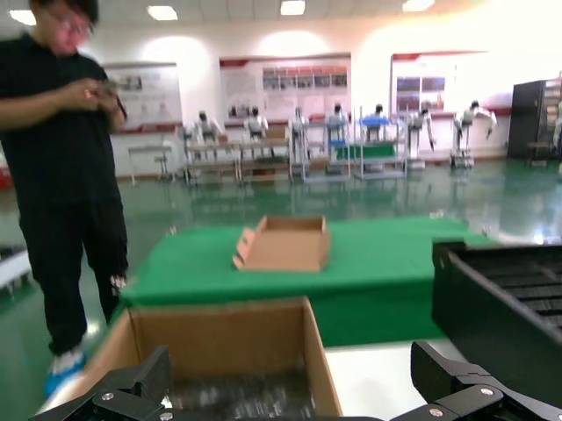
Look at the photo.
is the black container near (492, 299) closer than 1 ft to the camera
[1] Yes
[2] No
2
Can you see whether the point at (246, 132) or the point at (18, 110) is farther from the camera?
[1] the point at (18, 110)
[2] the point at (246, 132)
2
ok so the point at (48, 64) and the point at (162, 30), which one is further away from the camera in this shot
[1] the point at (48, 64)
[2] the point at (162, 30)
2
Which one is closer up, the point at (335, 25) or the point at (48, 46)?
[1] the point at (335, 25)
[2] the point at (48, 46)
2
Measure the point at (18, 110) to the black container near (492, 299), straight line.
[1] 4.9 ft
[2] 10.1 ft
1
Say how far the point at (299, 294) is from the point at (48, 46).
[1] 6.2 ft
[2] 4.4 ft
[3] 3.1 ft
2
What is the Euclidean distance between the point at (246, 132) and the point at (48, 64)?
[1] 33.5 ft
[2] 18.0 ft
2
What's the range from the camera to the point at (299, 294)?
[1] 3.0 ft
[2] 4.4 ft
1
